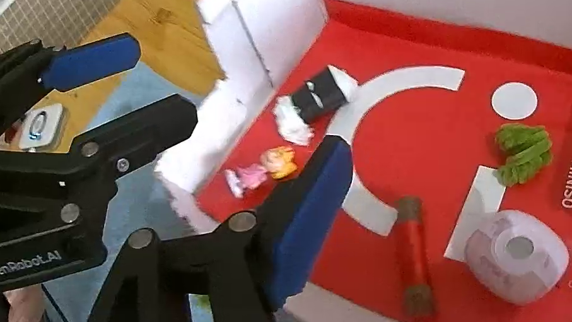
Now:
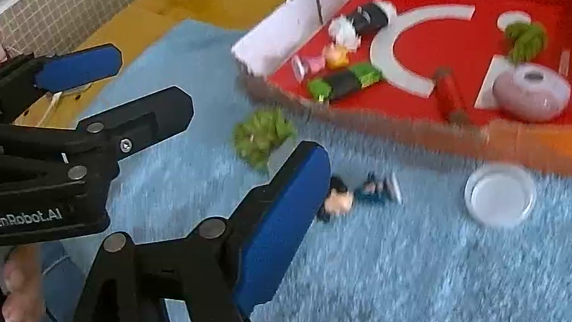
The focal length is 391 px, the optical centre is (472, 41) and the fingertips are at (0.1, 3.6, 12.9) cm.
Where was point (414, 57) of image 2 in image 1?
[376, 163]
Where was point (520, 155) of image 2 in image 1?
out of view
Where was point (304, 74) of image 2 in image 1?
[241, 192]
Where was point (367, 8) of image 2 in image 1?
[318, 83]
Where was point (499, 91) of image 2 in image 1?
[471, 263]
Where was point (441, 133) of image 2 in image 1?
out of view
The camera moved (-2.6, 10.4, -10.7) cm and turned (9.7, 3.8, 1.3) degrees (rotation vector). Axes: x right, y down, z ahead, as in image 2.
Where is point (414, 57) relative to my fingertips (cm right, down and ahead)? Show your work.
Match in image 1: (376, 163)
Lens distortion: small
Without the rotation = (376, 163) rotated by (-9.7, -3.8, -1.3) degrees = (344, 247)
Shift in y = 247 − 57 = 190 px
Pixels from centre = 247 − 41 = 206 px
Depth = (focal length × move down − pixels from centre × move ahead) / shift = (391 × 10.4 − 206 × (-10.7)) / 190 = (4066.4 − (-2204.2)) / 190 = 6270.6 / 190 = 33.0 cm
Right of the camera = (x − centre x) × depth / focal length = (414 − 472) × 33.0 / 391 = -4.9 cm
Down from the camera = (y − centre y) × depth / focal length = (57 − 41) × 33.0 / 391 = 1.4 cm
Offset = (right, down, depth) − fingertips = (-4.9, 1.4, 33.0) − (0.1, 3.6, 12.9) = (-5.0, -2.2, 20.1) cm
Is that point where the fingertips would close? no
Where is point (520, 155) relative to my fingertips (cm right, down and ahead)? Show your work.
Match in image 1: out of view, so can't triangulate
Estimated depth ≈ 21.7 cm
Right of the camera ≈ 2.8 cm
Down from the camera ≈ 6.6 cm
Offset = (right, down, depth) − fingertips = (2.8, 6.6, 21.7) − (0.1, 3.6, 12.9) = (2.7, 3.0, 8.8) cm
Is that point where the fingertips would close? no
